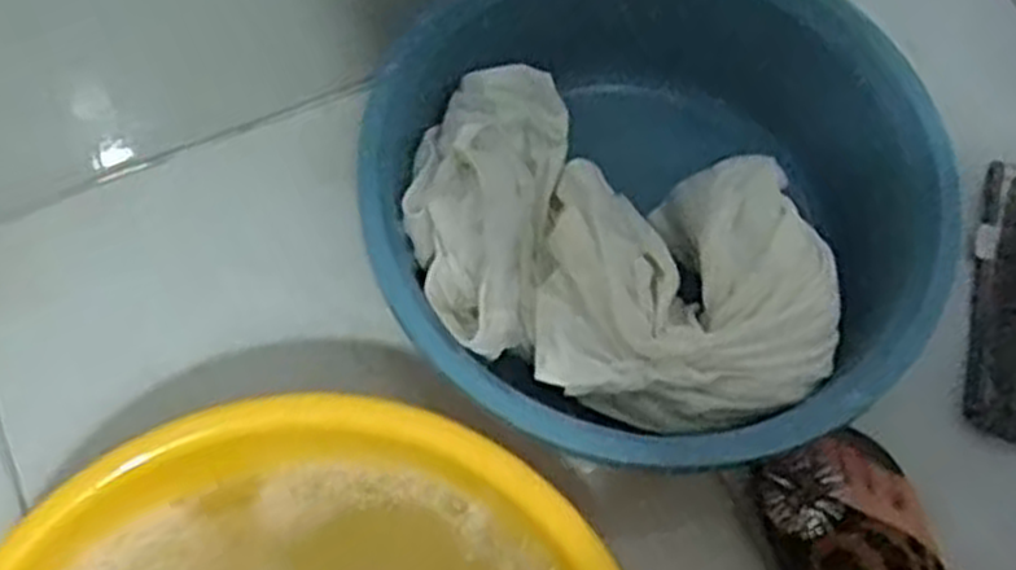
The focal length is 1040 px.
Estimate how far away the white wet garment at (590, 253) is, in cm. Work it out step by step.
Endpoints: (409, 183), (837, 345)
Actual span ≈ 28.4 cm
Apparent span = √((837 − 409)² + (345 − 183)²) = 458 px
Depth = focal length × actual span / apparent span = 1040 × 28.4 / 458 = 64.5 cm
